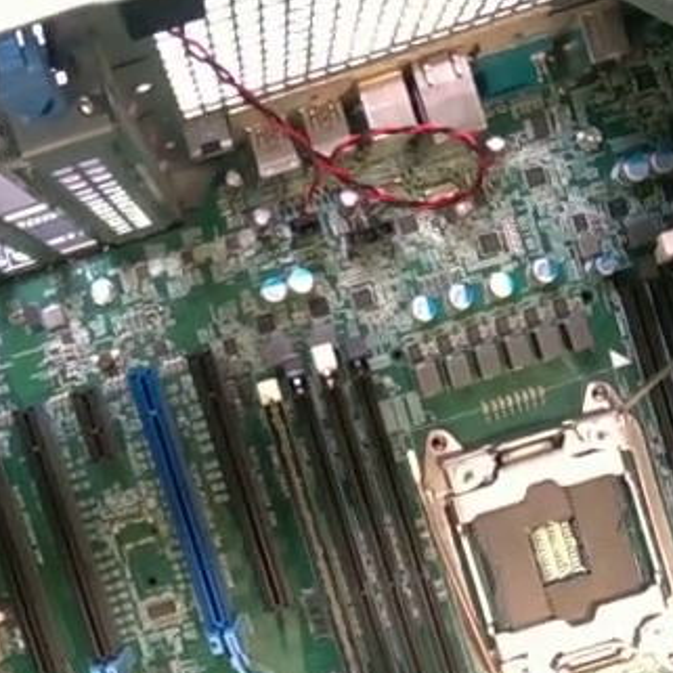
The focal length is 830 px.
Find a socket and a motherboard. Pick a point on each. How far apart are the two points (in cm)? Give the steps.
Socket: pixel (558, 552), depth ≈ 27.7 cm
Motherboard: pixel (428, 256), depth ≈ 27.6 cm
Difference across the image ≈ 10.9 cm
Depth difference = 27.7 - 27.6 = 0.1 cm
Total distance = √(difference across the image² + depth difference²) = √(10.9² + 0.1²) = 10.9 cm
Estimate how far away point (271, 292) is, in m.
0.269
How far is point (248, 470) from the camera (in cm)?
27.2
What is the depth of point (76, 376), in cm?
28.1
